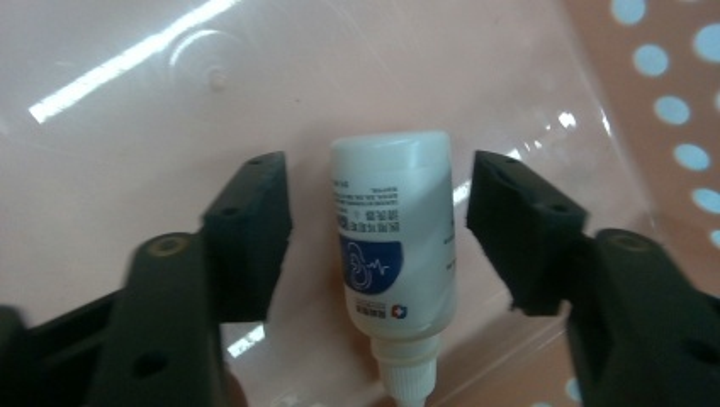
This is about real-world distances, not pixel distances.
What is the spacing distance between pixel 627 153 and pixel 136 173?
0.499 ft

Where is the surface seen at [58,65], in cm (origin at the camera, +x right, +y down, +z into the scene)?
(-8.1, -3.7, 9.8)

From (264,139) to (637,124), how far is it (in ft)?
0.367

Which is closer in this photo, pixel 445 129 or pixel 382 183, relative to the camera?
pixel 382 183

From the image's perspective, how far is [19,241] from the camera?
0.104m

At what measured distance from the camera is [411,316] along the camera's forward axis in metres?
0.089

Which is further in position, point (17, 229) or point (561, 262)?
point (17, 229)

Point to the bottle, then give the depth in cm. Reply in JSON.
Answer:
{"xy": [391, 255], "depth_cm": 8.6}

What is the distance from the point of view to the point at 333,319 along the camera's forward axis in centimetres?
12.1

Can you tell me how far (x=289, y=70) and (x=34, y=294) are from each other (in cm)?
9.9

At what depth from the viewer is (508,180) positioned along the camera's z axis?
0.084 m

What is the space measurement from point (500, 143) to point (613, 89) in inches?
1.42

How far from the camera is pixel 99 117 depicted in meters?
0.101

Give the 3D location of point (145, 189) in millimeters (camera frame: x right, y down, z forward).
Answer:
(-62, -4, 106)

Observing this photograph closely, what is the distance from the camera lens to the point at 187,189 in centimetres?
10.7

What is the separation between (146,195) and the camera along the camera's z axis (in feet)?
0.349

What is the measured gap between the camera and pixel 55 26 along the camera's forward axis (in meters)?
0.096

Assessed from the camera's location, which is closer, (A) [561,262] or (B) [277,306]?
(A) [561,262]
